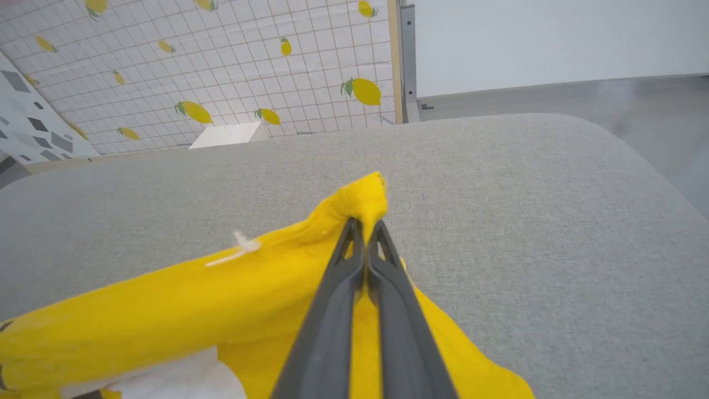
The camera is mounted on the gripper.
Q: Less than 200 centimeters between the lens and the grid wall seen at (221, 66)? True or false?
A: true
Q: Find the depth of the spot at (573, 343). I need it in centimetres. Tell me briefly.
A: Somewhere near 17.1 centimeters.
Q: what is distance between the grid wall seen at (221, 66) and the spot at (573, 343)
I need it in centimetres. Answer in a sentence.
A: They're about 96.9 centimeters apart.
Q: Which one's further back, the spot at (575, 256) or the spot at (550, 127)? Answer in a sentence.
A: My answer is the spot at (550, 127).
